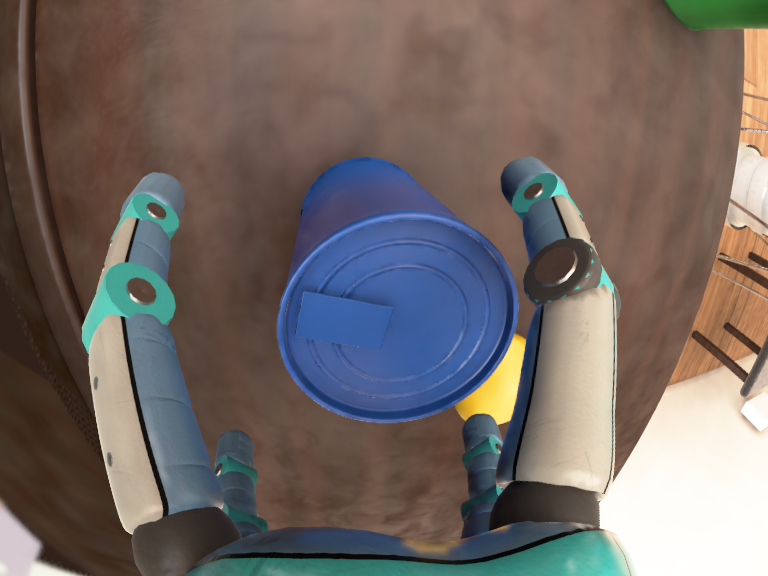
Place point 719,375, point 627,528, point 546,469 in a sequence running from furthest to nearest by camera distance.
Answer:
point 719,375 → point 627,528 → point 546,469

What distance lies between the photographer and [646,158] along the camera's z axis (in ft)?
0.668

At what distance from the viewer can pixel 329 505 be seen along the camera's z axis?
0.310 meters

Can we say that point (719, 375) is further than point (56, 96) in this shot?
Yes

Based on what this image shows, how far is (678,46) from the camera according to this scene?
16.9 cm

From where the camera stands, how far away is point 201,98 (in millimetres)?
158

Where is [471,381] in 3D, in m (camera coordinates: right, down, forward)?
(0.028, 0.030, 0.117)

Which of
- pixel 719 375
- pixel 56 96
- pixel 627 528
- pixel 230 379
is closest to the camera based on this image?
pixel 56 96

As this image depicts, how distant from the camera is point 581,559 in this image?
1.13 inches

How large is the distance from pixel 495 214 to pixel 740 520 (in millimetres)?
1683

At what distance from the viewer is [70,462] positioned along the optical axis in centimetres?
17.9

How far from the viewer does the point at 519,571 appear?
2.9cm

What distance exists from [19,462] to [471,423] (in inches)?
9.86

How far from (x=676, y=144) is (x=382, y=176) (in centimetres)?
22.6

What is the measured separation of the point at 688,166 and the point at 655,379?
21.1 cm

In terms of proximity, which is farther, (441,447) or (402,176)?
(441,447)

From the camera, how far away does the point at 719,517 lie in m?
0.840

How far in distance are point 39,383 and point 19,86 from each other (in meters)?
0.178

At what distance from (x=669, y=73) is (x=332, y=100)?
224mm

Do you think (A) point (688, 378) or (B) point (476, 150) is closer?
(B) point (476, 150)

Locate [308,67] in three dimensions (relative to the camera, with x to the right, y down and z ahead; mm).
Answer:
(-36, -106, 160)

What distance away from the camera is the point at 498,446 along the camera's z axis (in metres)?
0.133

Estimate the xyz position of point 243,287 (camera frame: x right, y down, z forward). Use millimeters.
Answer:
(-79, 0, 206)
